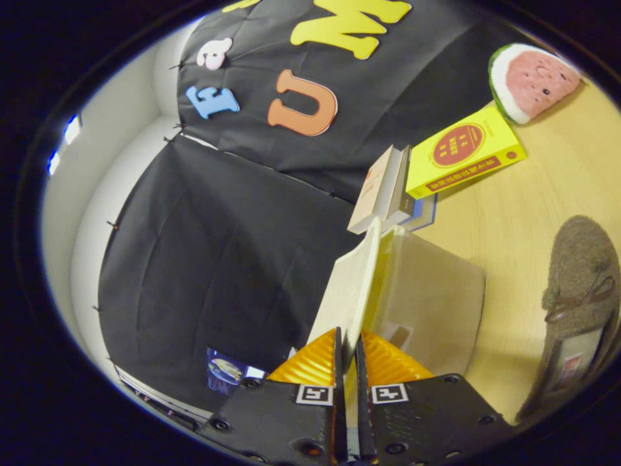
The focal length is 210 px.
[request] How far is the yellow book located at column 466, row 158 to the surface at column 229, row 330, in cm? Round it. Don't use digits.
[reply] One hundred nineteen centimetres.
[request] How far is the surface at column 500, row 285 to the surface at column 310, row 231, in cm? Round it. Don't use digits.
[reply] Ninety centimetres.
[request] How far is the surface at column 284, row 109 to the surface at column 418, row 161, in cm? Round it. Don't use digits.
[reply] Sixty-six centimetres.
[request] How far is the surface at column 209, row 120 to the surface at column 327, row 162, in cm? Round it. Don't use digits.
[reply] Eighty-four centimetres.
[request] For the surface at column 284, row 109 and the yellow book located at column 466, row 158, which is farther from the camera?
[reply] The surface at column 284, row 109.
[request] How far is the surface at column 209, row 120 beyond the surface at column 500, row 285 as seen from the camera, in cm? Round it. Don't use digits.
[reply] Eighty centimetres.
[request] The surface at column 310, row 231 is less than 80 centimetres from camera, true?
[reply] No.
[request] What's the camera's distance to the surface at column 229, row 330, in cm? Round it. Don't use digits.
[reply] Ninety centimetres.
